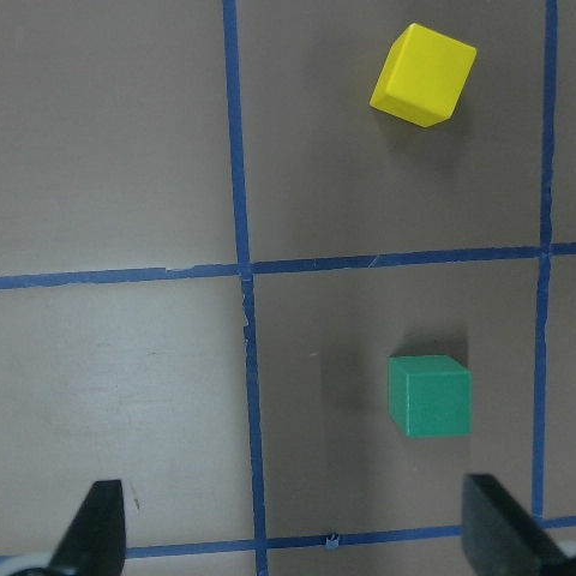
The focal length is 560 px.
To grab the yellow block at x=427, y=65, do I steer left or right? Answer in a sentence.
To bring the tool in line with the yellow block at x=427, y=65, nudge it right.

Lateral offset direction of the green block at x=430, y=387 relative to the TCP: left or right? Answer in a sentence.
Relative to my fingers, the green block at x=430, y=387 is on my right.

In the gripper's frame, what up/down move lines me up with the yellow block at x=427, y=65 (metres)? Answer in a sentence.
The gripper's vertical error to the yellow block at x=427, y=65, expressed in its own frame, is 0.185 m up.

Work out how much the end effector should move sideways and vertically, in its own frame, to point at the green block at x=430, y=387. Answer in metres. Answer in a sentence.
To line the gripper up with the green block at x=430, y=387 in its own frame, it should move 0.122 m right and 0.042 m down.

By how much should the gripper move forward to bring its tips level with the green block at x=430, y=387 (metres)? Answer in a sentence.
Moving straight along its axis, the tool tip reaches the level of the green block at x=430, y=387 after 0.248 m.

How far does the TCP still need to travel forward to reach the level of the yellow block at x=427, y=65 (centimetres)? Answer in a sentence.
Moving straight along its axis, the tool tip reaches the level of the yellow block at x=427, y=65 after 24.2 cm.

